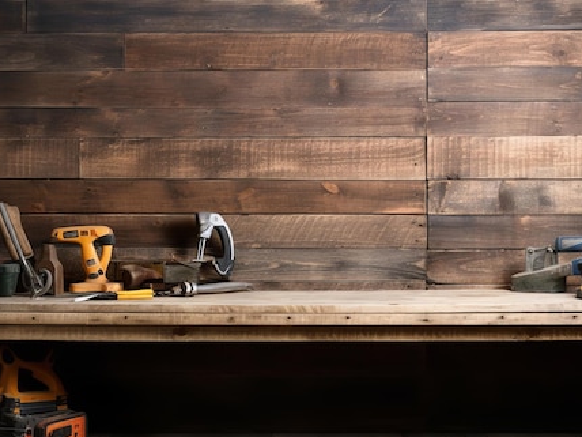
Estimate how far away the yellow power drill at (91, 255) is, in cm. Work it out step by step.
Opposite edges: (50, 238), (115, 238)
Physical span ≈ 23.6 cm
Span in the image = 115 - 50 = 65 px
Focal length ≈ 850 px
Distance = focal length · physical span / span in the image = 850 · 23.6 / 65 = 308.6 cm
